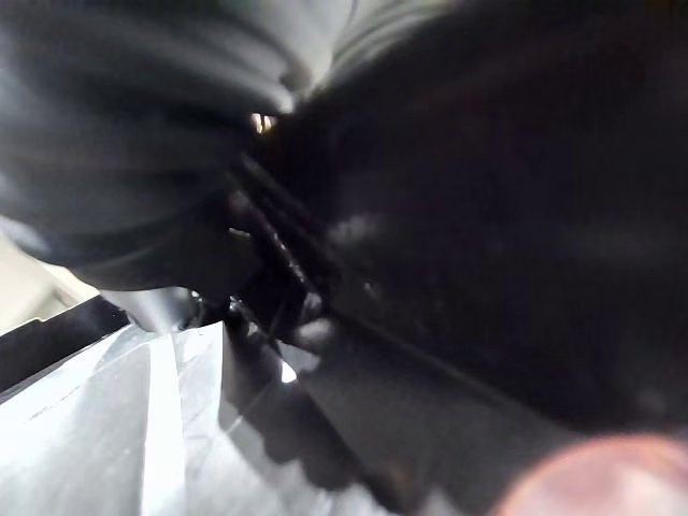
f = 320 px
Depth to point column 201, row 446, please. [centimetres] A rough figure will do. Write numbers in words.
Answer: seven centimetres
Need depth of the dark housing at column 485, row 216 from the camera. [centimetres] A rough figure will do. Write numbers in words.
Answer: seven centimetres
Could you estimate how far point column 399, row 355 is from the camera? [centimetres] A rough figure will do. Write numbers in words.
Answer: seven centimetres
